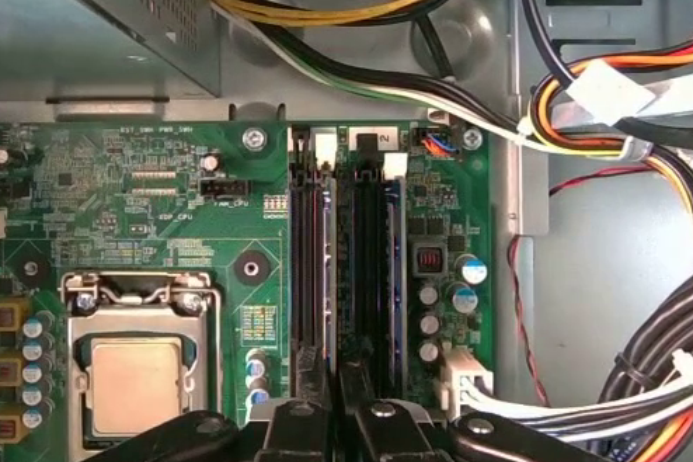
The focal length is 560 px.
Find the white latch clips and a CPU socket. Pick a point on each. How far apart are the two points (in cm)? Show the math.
White latch clips: pixel (324, 146), depth ~ 16.9 cm
CPU socket: pixel (138, 372), depth ~ 18.1 cm
Offset in the image plane ~ 9.5 cm
Depth offset = 18.1 - 16.9 = 1.2 cm
Straight-line distance = sqrt(offset in the image plane**2 + depth offset**2) = sqrt(9.5**2 + 1.2**2) = 9.6 cm
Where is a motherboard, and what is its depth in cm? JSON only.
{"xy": [132, 218], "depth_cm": 18.8}
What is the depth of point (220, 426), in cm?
9.8
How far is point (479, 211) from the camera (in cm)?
18.6
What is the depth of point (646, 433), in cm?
13.4
